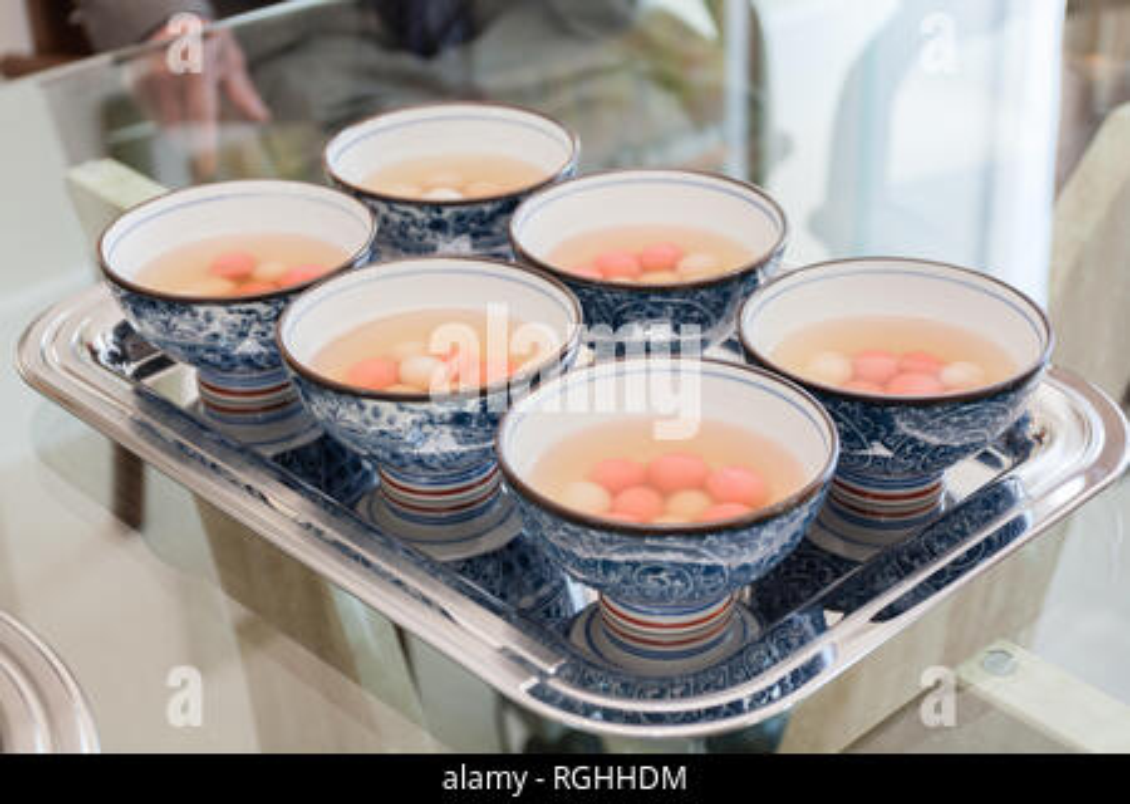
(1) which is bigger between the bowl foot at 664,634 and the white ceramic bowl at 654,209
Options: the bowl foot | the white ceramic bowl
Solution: the white ceramic bowl
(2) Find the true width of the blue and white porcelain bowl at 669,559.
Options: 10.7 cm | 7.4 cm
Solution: 10.7 cm
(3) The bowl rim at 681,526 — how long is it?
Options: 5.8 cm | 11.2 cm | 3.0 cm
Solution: 11.2 cm
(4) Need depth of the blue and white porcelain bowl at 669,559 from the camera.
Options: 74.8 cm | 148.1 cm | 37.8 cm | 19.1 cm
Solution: 74.8 cm
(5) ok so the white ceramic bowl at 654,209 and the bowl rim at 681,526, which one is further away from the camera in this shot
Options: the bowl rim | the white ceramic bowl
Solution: the white ceramic bowl
